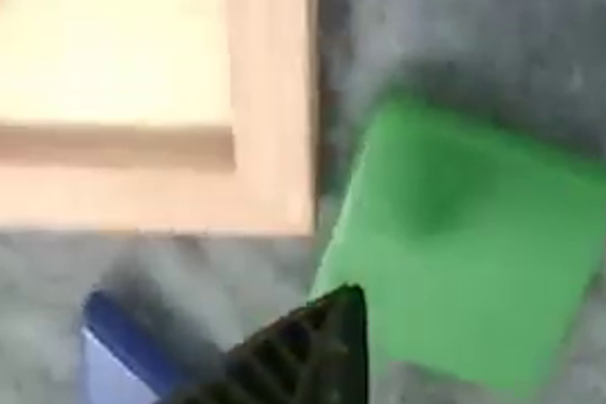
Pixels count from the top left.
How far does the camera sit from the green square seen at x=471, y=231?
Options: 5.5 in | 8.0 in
5.5 in
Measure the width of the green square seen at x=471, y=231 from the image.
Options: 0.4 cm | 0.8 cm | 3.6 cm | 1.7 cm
3.6 cm
